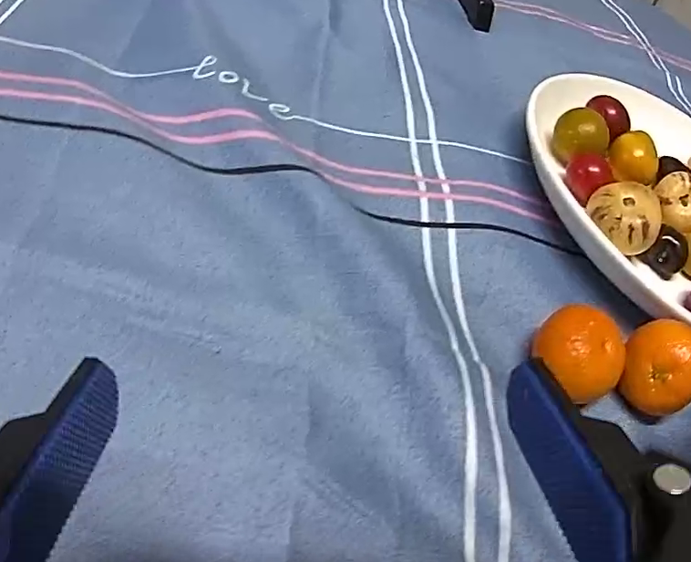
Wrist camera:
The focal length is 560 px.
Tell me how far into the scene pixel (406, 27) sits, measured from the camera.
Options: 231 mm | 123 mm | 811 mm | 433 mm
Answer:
433 mm
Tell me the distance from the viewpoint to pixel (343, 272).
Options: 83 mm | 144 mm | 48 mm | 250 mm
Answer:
250 mm
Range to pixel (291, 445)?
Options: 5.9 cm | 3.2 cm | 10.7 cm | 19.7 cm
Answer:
19.7 cm
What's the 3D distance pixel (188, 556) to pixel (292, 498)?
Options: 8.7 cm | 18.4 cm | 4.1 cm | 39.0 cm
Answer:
4.1 cm
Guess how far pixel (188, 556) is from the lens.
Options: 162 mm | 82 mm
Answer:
162 mm
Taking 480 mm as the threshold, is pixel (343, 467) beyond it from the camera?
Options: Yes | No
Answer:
No
